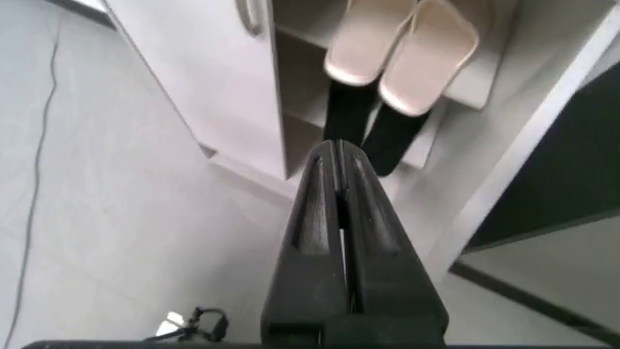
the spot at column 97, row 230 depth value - 1003 millimetres
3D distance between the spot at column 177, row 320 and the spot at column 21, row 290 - 470 millimetres
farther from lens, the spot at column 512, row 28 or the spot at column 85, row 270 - The spot at column 85, row 270
